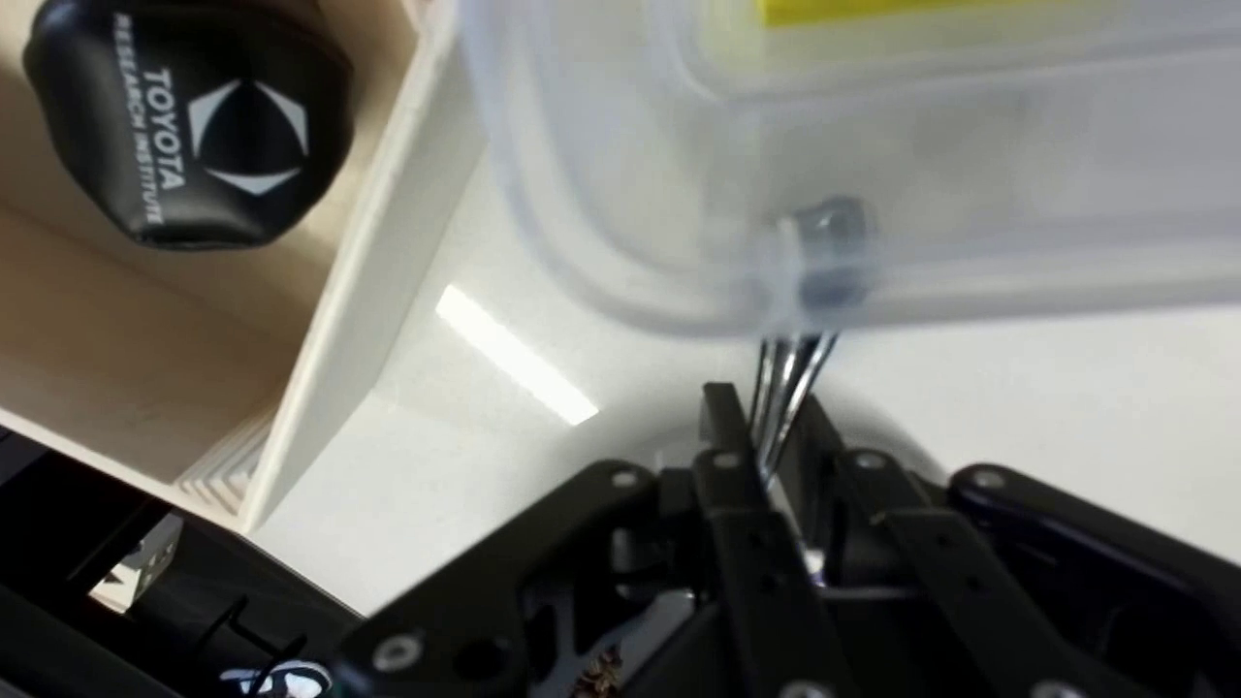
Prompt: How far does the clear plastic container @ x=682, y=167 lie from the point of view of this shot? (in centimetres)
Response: 17.1 centimetres

